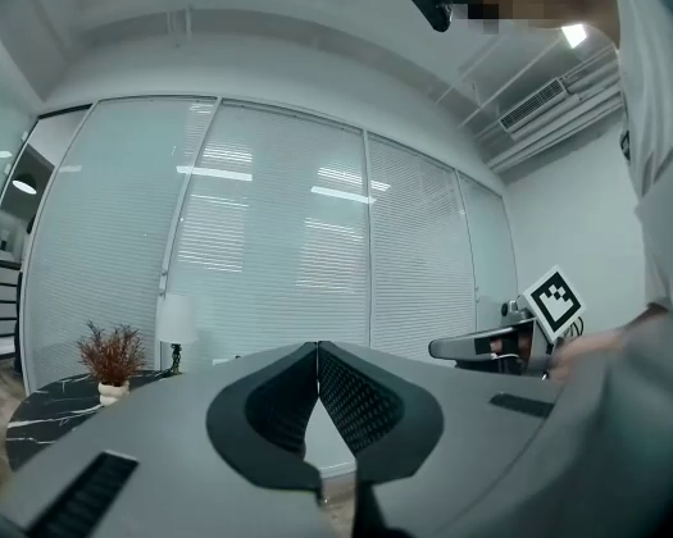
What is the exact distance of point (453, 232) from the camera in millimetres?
1537

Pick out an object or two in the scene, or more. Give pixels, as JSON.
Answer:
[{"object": "table", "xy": [50, 419]}]

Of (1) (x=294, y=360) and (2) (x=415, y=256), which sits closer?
(1) (x=294, y=360)

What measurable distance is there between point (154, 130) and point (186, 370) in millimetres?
1403

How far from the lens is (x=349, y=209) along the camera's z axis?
1.14 meters

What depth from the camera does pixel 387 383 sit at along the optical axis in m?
0.07

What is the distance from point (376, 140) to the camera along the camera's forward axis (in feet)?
4.41

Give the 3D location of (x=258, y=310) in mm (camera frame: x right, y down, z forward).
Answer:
(-372, 206, 879)

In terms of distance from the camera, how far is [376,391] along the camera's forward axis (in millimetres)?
69

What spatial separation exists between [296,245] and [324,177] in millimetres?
479

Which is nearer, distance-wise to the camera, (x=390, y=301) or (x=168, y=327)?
(x=168, y=327)

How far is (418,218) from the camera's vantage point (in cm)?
138.0

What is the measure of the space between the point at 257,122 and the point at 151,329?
133.7 cm

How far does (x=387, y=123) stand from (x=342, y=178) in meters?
0.87

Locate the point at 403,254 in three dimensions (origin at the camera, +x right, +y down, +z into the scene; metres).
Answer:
(0.445, -0.094, 1.265)

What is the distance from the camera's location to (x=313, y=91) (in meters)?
1.17

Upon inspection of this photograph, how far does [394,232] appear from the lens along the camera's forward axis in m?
1.26

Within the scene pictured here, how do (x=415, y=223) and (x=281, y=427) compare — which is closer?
(x=281, y=427)
